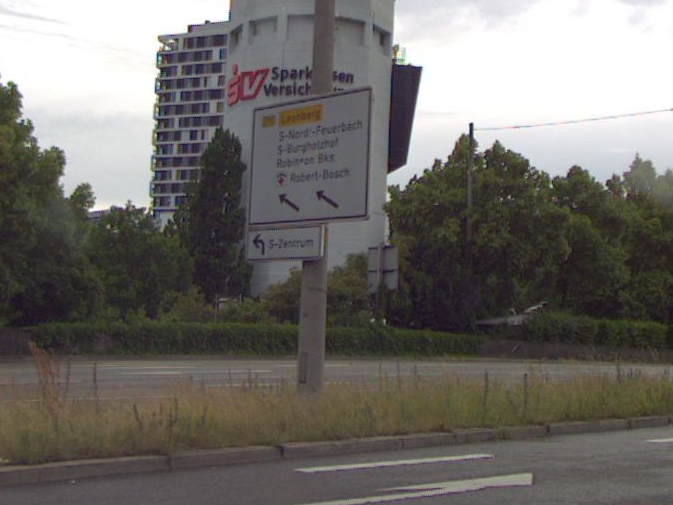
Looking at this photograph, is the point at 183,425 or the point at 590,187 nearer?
the point at 183,425

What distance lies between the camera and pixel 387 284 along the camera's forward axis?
44.1 meters

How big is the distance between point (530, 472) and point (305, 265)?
32.7 meters

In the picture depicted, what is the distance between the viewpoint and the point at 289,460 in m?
9.94

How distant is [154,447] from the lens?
9.96 metres

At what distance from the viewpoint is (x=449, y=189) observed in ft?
168

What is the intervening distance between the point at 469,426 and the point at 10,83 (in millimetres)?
23877

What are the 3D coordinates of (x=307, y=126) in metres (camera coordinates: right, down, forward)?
(-0.45, -1.76, 14.50)

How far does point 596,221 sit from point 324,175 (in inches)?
1905

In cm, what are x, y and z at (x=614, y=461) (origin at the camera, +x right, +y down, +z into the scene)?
(283, 209, 1056)

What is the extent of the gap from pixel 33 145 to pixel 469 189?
2653 cm

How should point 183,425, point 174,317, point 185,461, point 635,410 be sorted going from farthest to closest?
point 174,317
point 635,410
point 183,425
point 185,461

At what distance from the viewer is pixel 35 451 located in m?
9.10

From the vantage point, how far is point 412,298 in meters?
47.4

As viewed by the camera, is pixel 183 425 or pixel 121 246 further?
pixel 121 246

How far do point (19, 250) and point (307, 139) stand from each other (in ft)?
63.1

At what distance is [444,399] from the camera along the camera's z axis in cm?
1466

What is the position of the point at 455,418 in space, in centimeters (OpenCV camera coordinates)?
(155, 215, 1345)

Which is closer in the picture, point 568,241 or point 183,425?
point 183,425

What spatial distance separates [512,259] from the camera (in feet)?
176

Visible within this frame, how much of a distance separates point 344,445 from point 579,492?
3625 millimetres

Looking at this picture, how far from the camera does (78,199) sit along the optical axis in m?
34.7

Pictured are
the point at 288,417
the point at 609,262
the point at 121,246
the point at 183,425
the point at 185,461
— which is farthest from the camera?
the point at 121,246
